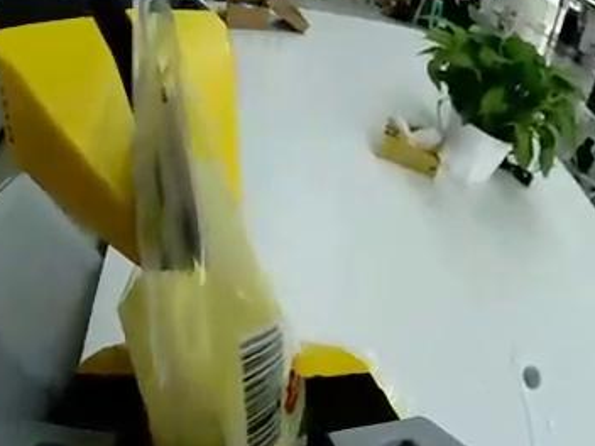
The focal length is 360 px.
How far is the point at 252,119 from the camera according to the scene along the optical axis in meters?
0.722

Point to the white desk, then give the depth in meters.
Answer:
(440,259), 0.546 meters

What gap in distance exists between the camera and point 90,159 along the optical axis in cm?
4.7

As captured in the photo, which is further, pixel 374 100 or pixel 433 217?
pixel 374 100

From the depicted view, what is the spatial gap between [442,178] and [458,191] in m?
0.047

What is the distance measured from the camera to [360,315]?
17.82 inches

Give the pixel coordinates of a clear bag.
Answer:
(212, 360)

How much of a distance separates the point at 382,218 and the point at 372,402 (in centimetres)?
52.9

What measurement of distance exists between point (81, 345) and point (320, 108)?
686 mm

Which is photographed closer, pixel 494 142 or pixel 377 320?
pixel 377 320

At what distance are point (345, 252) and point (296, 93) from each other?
48.1 centimetres

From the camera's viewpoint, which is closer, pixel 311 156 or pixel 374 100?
pixel 311 156

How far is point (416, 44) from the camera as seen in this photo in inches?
56.03

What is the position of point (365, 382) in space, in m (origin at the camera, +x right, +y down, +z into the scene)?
(0.018, 0.039, 0.081)

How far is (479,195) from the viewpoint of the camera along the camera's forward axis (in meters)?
0.689

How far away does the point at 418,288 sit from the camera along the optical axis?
1.641 ft

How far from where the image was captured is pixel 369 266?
51.2 centimetres

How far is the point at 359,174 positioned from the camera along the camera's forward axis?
0.655 m

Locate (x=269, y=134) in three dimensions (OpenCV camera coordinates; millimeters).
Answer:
(-53, -175, 689)
